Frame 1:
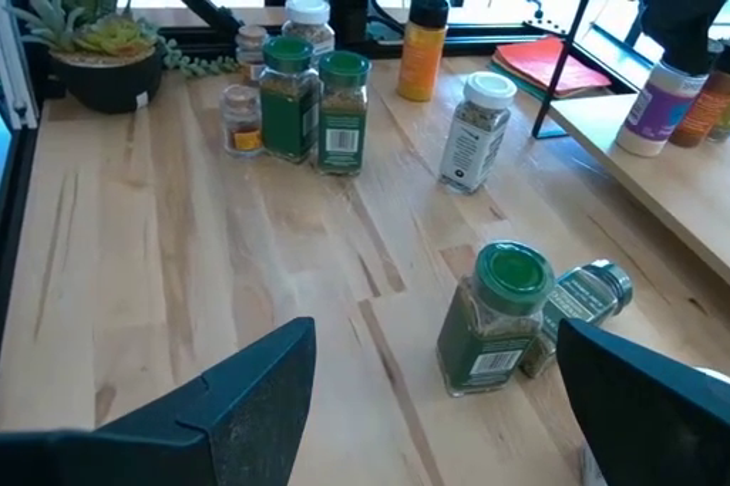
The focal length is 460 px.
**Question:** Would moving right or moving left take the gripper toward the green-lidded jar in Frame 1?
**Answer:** Right

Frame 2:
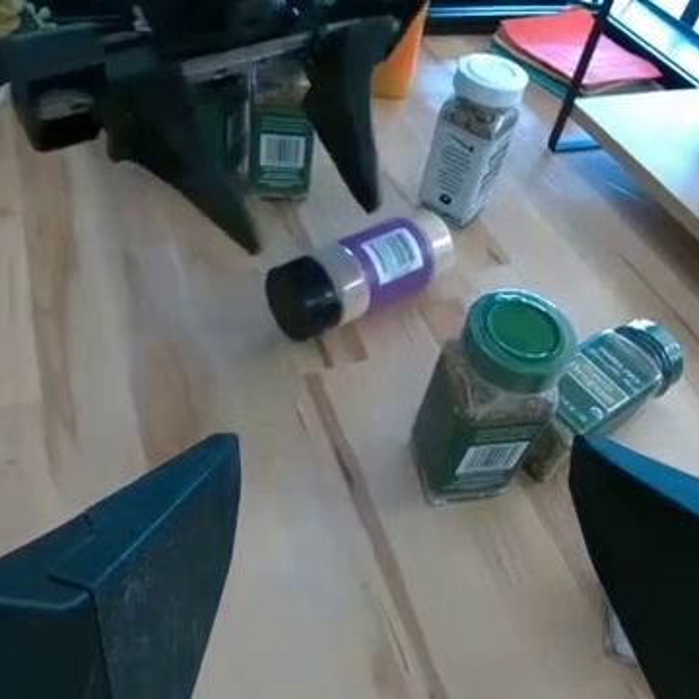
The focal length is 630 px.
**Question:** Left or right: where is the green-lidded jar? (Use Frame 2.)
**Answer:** Right

